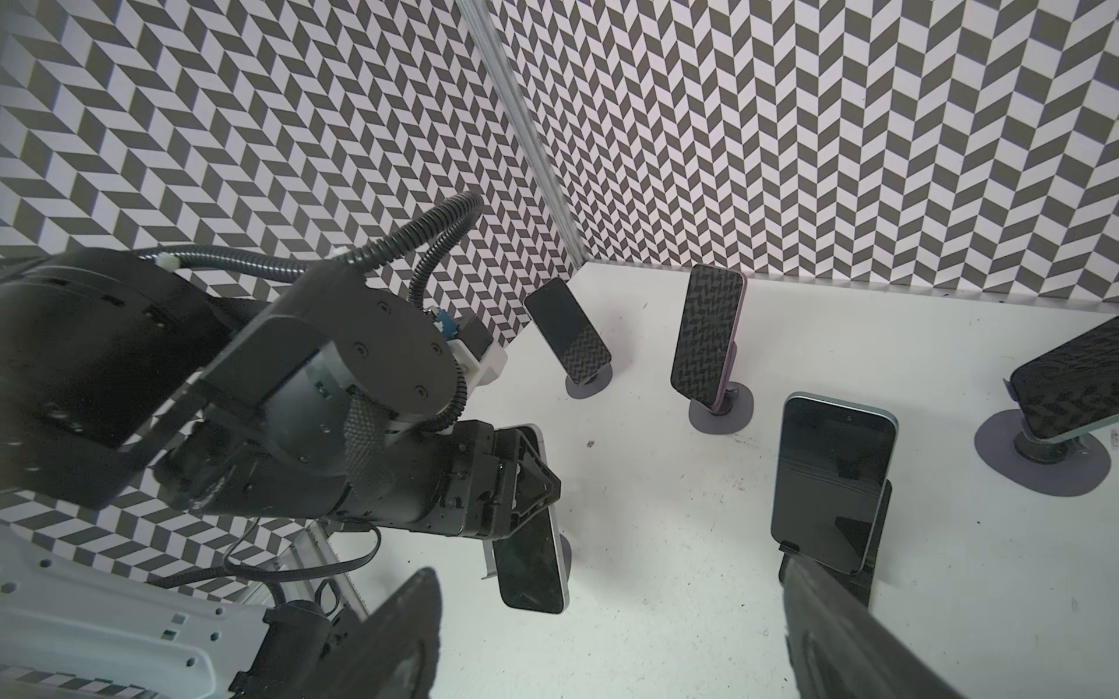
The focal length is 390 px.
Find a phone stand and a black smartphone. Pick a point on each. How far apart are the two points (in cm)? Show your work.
Phone stand: at (584, 389), depth ~ 63.6 cm
Black smartphone: at (557, 314), depth ~ 58.1 cm
Difference in the image plane ~ 11.5 cm
Depth difference = 63.6 - 58.1 = 5.5 cm
Distance = sqrt(difference in the image plane**2 + depth difference**2) = sqrt(11.5**2 + 5.5**2) = 12.7 cm
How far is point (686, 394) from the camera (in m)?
0.475
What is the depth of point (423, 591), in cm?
8.1
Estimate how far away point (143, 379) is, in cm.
15.6
